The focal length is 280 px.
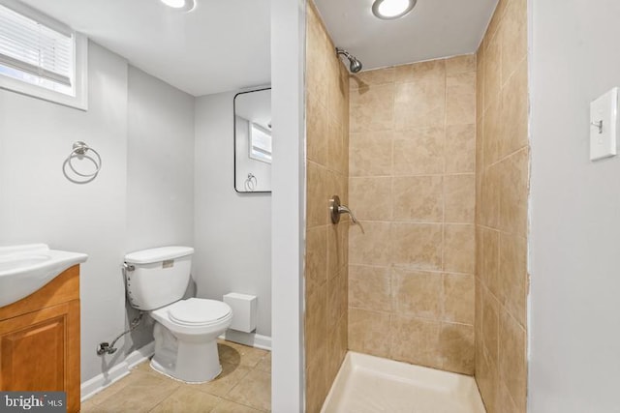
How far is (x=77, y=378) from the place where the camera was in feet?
4.65

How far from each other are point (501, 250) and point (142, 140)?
7.66 feet

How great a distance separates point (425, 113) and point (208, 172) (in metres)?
1.80

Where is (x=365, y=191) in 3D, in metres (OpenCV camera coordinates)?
(0.37, -0.10, 1.86)

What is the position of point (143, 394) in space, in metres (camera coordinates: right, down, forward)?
(-1.02, 1.15, 1.71)

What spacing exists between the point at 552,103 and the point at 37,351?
217 cm

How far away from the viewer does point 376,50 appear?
164cm

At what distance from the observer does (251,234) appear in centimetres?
232

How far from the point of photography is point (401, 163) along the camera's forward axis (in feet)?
5.84

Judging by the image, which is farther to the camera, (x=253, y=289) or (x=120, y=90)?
(x=253, y=289)

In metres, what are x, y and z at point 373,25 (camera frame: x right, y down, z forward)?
(0.32, -0.92, 1.42)

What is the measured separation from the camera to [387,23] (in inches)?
55.2

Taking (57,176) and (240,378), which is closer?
(57,176)

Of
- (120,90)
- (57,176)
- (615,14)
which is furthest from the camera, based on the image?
(120,90)

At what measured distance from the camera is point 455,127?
169 centimetres

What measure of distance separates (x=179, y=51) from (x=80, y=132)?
78 centimetres

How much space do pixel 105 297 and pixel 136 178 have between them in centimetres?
82

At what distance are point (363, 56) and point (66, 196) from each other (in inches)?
75.7

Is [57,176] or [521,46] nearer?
[521,46]

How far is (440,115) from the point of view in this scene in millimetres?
1712

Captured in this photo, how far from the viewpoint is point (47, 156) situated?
1.51 meters

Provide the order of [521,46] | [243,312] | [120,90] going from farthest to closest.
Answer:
[243,312]
[120,90]
[521,46]

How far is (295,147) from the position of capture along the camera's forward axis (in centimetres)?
111
